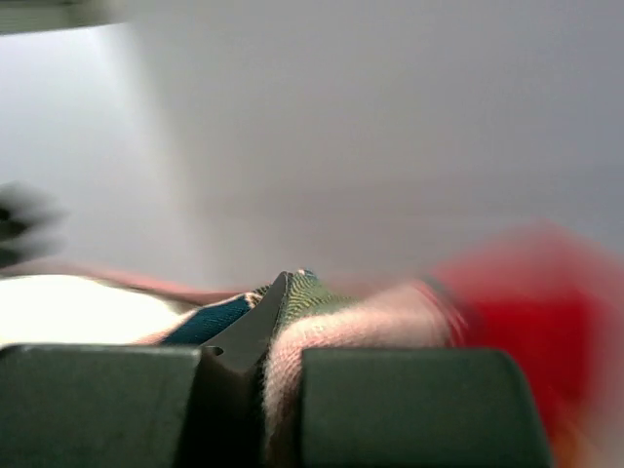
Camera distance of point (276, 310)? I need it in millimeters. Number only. 103
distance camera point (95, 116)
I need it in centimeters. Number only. 73.8
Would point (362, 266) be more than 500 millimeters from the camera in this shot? yes
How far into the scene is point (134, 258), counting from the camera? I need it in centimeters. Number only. 79.9
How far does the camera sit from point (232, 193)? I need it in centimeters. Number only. 76.5
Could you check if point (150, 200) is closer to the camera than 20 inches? no
